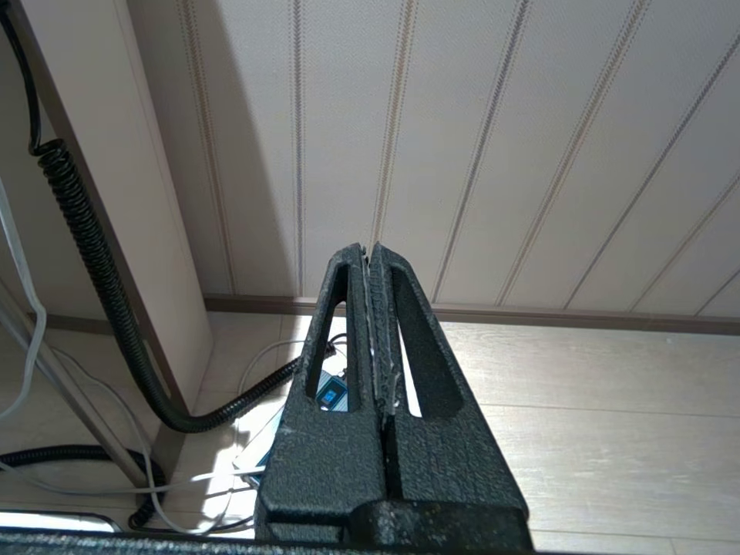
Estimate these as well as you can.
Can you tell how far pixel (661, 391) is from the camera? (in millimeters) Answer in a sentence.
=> In camera coordinates, pixel (661, 391) has a depth of 852 millimeters.
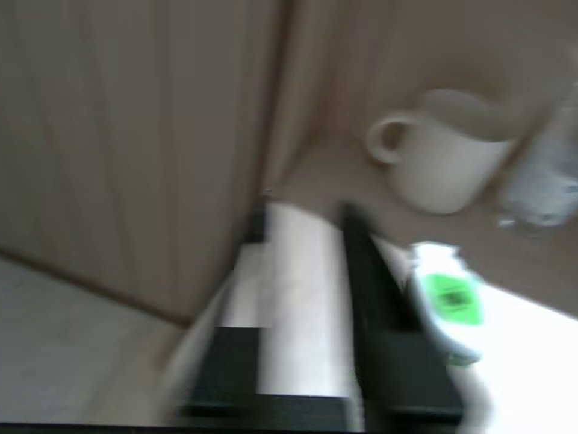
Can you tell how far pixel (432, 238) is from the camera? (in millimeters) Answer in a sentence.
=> In camera coordinates, pixel (432, 238) has a depth of 384 millimeters.
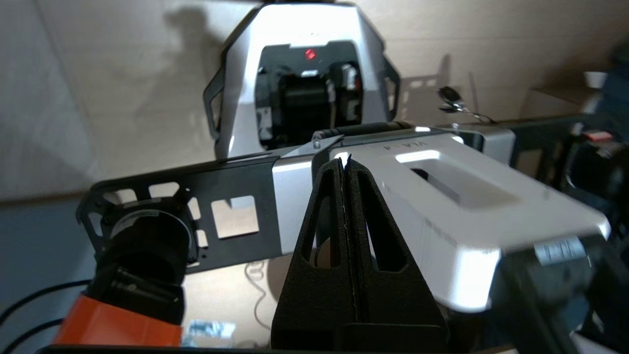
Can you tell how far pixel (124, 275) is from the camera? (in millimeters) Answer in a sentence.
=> In camera coordinates, pixel (124, 275) has a depth of 302 millimeters.
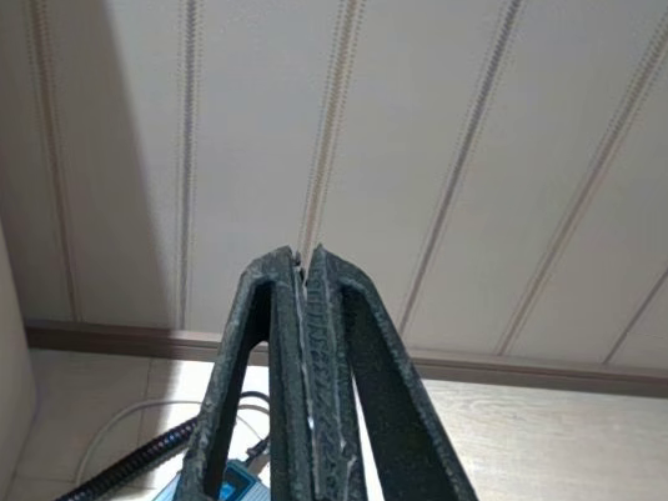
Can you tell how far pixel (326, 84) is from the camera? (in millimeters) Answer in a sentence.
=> In camera coordinates, pixel (326, 84) has a depth of 667 millimeters.
